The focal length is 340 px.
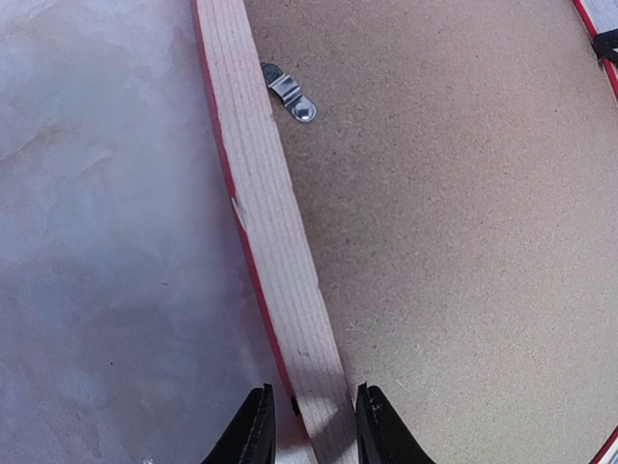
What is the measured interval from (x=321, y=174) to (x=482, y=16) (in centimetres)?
13.5

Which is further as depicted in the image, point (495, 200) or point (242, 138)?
point (495, 200)

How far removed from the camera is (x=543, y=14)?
0.165m

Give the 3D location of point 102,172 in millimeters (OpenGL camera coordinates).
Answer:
(-66, 19, -95)

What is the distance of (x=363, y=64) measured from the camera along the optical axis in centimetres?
11.6

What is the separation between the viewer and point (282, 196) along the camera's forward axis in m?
0.091

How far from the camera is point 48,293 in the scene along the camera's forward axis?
86 mm

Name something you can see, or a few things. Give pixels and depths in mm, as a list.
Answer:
- small bent metal clip (290, 94): 107 mm

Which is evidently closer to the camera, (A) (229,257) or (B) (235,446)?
(B) (235,446)

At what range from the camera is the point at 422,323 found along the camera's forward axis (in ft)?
0.373

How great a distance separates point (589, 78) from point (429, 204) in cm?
20.2

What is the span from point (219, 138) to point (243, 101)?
0.044 ft

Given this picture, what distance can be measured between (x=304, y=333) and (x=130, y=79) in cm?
10.1

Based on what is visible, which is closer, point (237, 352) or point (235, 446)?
point (235, 446)

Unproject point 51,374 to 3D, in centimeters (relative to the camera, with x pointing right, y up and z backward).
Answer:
(-8.6, -4.7, -8.4)

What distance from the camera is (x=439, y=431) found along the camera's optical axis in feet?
0.369

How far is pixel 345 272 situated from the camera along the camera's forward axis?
108 mm

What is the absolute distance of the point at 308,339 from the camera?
8.9cm
